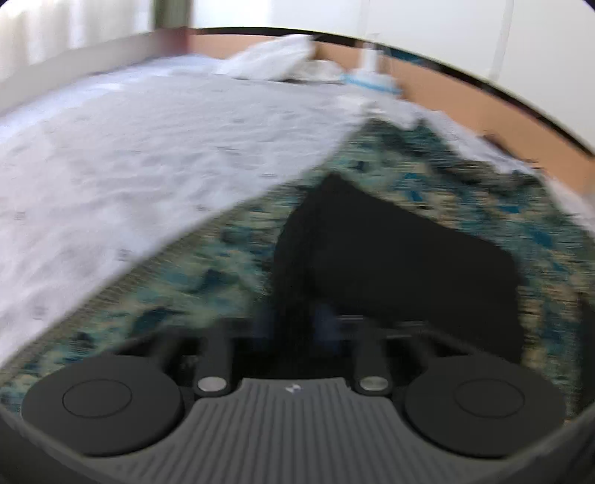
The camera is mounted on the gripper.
How far is the spot at 258,161 from where the picture was taken?
27.1 centimeters
Give me the direct distance from the spot at 187,121 to the spot at 109,50.
99.6 centimeters
Which of the two, the spot at 187,121 or the spot at 73,229, is further from the camera?
The spot at 187,121
Work out how far the spot at 452,167 is from the camera's viewpoint.
28.7 centimeters
Of the spot at 481,152 and the spot at 109,50, which sits deeper in the scene?
The spot at 109,50
i need the depth for the spot at 92,72
77.1 centimeters
